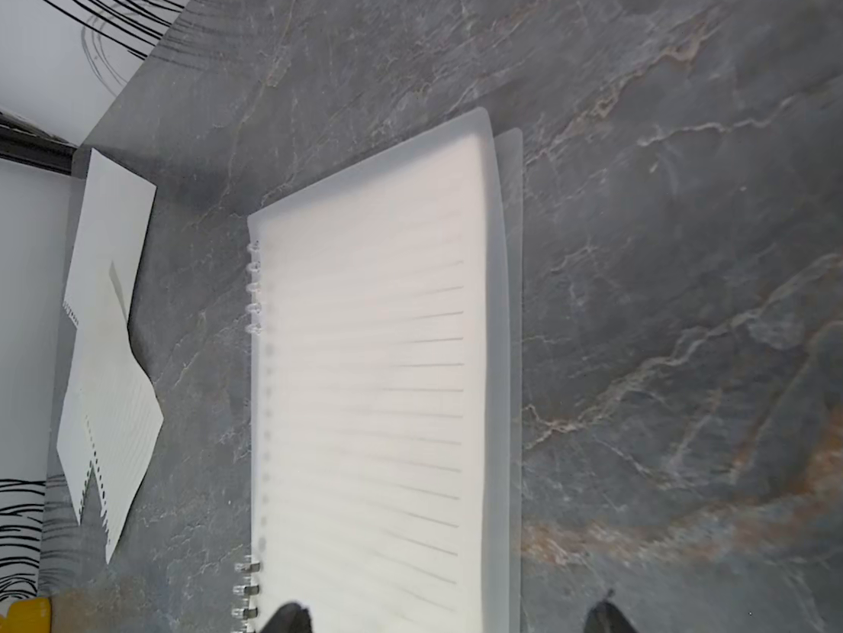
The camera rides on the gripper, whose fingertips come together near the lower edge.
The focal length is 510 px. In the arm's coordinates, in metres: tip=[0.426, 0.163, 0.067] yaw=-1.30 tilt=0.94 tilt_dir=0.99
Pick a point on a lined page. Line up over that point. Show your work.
Lined page: pixel (373, 250)
Going straight down, the gripper lands at: (594, 572)
Offset right in the image ≈ -0.089 m
Offset up in the image ≈ 0.102 m
Image right, in the arm's axes = (cos(yaw), sin(yaw)) = (cos(-1.30), sin(-1.30)) = (0.267, -0.964)
Image up, in the arm's axes = (-sin(yaw), cos(yaw)) = (0.964, 0.267)
Move = offset right · image right + offset up · image up = -0.089 · (0.267, -0.964) + 0.102 · (0.964, 0.267) = (0.075, 0.113) m
New position = tip + move = (0.426, 0.163) + (0.075, 0.113) = (0.501, 0.276) m
Distance to move = √(0.075² + 0.113²) = 0.136 m
Lined up before moving (within 0.02 m)? 0.136 ≥ 0.02, so no
